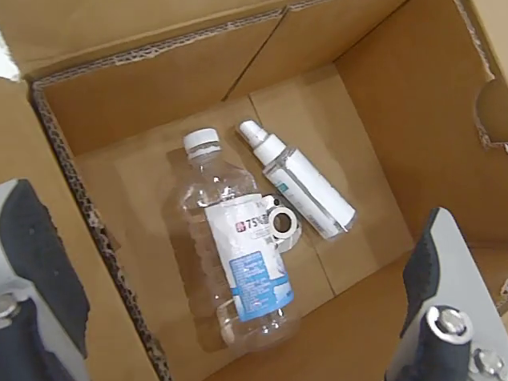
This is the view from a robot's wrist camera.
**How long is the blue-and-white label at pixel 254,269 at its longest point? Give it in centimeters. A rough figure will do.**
Around 9 cm, longest side.

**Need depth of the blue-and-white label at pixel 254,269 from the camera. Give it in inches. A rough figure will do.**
Around 12 in.

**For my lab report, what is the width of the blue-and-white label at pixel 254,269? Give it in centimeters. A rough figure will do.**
About 4 cm.

